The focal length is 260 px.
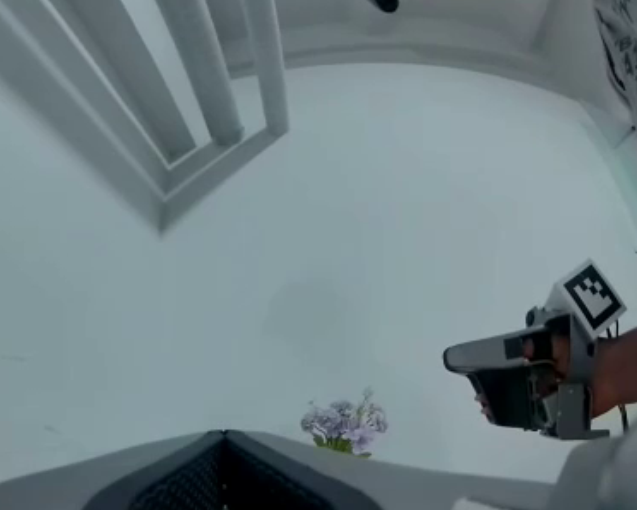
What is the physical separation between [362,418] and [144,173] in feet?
3.353

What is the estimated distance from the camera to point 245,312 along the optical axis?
2.473 feet

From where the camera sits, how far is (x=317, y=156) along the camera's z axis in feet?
3.392

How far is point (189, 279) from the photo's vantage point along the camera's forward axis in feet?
2.588

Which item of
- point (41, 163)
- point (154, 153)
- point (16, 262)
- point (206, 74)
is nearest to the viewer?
point (16, 262)

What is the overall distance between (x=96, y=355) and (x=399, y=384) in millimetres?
815

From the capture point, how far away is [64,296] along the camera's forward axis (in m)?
0.358

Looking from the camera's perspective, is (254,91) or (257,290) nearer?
(257,290)

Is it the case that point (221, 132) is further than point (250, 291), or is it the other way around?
point (221, 132)

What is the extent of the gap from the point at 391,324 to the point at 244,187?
27.44 inches

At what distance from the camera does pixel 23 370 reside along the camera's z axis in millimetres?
217

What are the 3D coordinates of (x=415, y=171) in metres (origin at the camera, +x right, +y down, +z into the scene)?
(0.370, -0.313, 1.019)

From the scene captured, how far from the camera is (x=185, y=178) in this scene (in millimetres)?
979

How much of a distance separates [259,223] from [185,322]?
0.425m

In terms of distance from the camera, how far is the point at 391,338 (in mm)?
751

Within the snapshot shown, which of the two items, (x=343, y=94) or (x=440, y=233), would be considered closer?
(x=440, y=233)

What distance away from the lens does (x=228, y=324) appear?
2.403 feet

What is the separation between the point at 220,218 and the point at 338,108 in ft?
2.439

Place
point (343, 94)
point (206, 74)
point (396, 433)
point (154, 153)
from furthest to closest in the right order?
point (343, 94)
point (154, 153)
point (206, 74)
point (396, 433)

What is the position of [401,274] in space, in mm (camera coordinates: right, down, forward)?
(259, 56, 838)

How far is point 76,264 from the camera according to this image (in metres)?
0.411

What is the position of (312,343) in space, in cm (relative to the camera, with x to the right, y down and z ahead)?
(-0.9, 25.2, 72.9)

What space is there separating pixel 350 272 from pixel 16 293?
0.842m
